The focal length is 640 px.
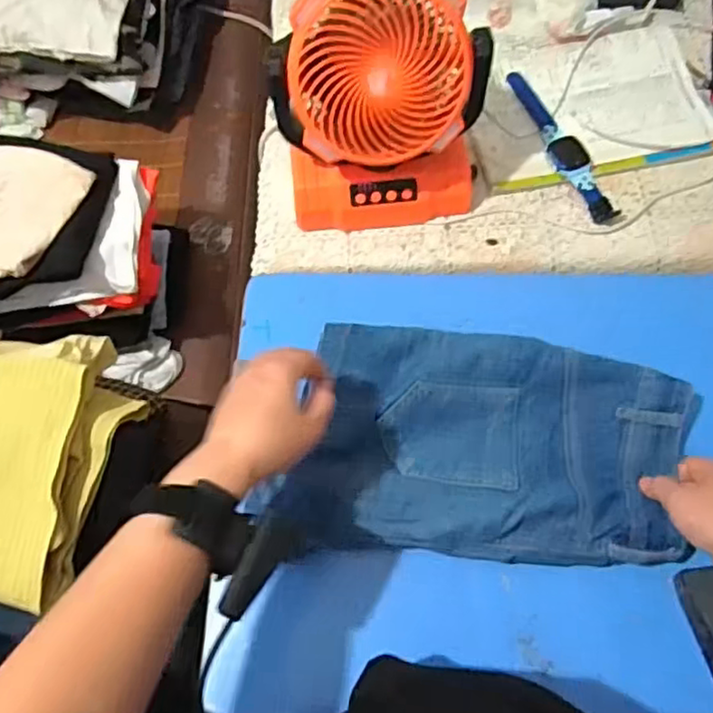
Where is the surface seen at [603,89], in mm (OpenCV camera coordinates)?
(290, -314, 750)

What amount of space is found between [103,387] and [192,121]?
2.525 ft

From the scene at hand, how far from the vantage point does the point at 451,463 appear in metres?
0.545

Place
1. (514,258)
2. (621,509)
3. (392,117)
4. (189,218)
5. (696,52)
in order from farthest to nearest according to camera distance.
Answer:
(189,218) > (696,52) > (514,258) > (392,117) > (621,509)

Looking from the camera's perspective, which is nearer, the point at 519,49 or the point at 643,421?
the point at 643,421

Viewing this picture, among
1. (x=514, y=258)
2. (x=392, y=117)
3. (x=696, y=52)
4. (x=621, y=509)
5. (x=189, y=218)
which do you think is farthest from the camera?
(x=189, y=218)

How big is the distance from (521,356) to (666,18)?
52.7 centimetres

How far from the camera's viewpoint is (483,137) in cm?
72.2

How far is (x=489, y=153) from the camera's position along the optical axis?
0.716 meters

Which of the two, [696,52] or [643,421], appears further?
[696,52]

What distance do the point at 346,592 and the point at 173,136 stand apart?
96.7 centimetres

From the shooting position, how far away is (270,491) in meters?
0.523

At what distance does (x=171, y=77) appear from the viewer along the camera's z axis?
1202 mm

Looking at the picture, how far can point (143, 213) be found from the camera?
85.5cm

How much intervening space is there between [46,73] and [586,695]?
1.150m

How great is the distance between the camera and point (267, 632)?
534 millimetres

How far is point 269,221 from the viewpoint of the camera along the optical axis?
718 mm

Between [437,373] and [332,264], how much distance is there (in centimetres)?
19.4

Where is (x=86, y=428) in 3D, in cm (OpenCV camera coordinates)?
(-24.1, 6.4, 56.9)

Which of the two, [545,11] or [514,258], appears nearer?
[514,258]

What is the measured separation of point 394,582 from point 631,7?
2.303 feet

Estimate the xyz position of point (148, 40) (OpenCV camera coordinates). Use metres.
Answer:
(-0.348, -0.530, 1.061)

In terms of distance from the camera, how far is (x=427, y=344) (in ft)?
1.946
